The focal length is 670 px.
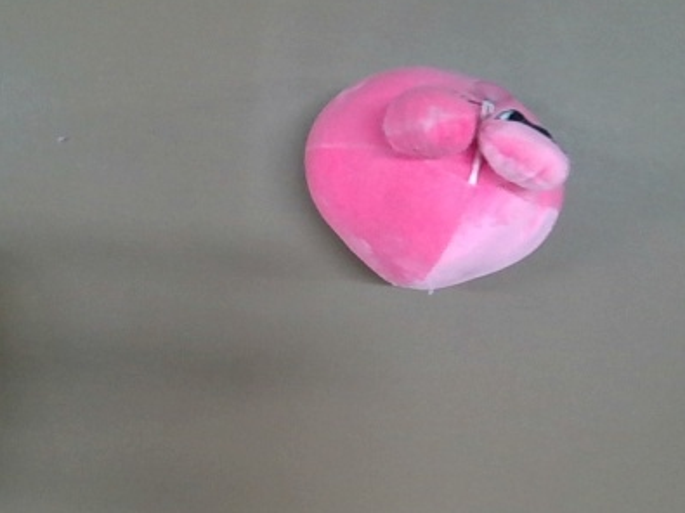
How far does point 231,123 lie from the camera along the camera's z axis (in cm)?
55.8

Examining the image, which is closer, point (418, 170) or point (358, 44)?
point (418, 170)

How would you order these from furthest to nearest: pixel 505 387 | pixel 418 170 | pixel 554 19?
pixel 505 387, pixel 554 19, pixel 418 170

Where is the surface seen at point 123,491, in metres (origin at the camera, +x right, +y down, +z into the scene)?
(-0.201, 0.217, 0.599)

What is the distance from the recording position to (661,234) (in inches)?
22.09

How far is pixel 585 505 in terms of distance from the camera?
1.938 feet

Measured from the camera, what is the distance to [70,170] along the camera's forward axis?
1.853ft

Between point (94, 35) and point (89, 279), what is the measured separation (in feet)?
0.66

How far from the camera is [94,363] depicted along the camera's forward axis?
1.918ft

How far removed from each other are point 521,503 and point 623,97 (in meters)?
0.36

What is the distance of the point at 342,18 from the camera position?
1.793ft

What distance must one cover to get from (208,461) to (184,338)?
116 mm

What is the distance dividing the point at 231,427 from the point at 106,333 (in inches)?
5.40

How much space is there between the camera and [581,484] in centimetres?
58.9

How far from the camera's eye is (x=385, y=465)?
0.59 metres

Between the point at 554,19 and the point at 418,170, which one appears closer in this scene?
the point at 418,170

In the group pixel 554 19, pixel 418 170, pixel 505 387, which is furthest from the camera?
pixel 505 387

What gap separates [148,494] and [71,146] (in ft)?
1.04

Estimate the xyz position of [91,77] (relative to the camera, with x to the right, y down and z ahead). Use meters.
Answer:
(-0.205, -0.146, 0.556)

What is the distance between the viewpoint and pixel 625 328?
57.1 cm

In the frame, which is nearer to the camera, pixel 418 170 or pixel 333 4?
pixel 418 170

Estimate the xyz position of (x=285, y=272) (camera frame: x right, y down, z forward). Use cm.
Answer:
(-4.9, 1.5, 57.2)

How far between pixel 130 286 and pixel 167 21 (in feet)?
0.72
